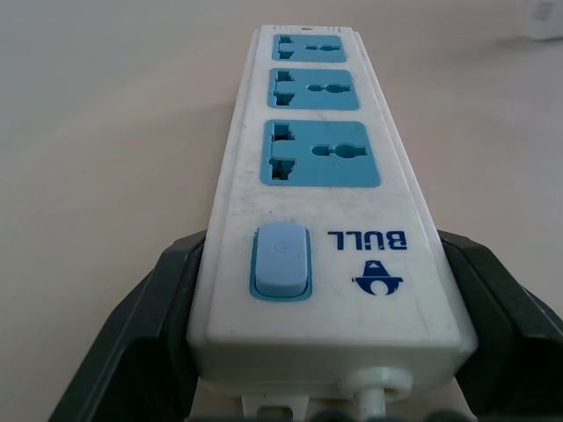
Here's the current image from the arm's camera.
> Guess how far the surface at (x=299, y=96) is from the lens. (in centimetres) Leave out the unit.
12.5
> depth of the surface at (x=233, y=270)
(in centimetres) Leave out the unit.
7.1
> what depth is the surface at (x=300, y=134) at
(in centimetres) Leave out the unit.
10.7
